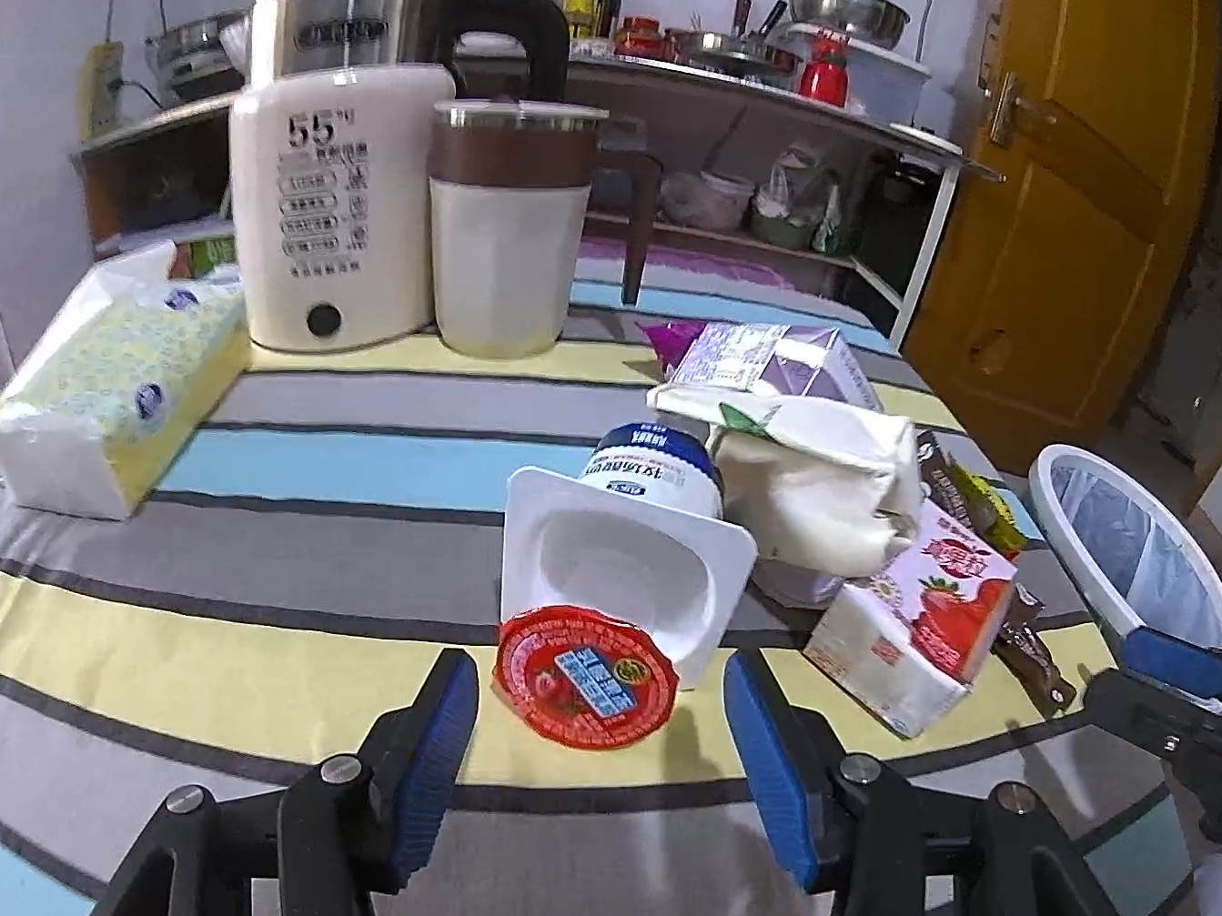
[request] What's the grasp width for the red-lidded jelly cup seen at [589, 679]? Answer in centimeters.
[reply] 4.5 centimeters
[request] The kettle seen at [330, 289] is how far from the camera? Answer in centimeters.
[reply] 25.8 centimeters
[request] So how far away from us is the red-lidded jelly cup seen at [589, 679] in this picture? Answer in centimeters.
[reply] 12.9 centimeters
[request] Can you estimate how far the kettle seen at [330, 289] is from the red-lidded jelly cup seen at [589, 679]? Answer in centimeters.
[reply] 25.1 centimeters
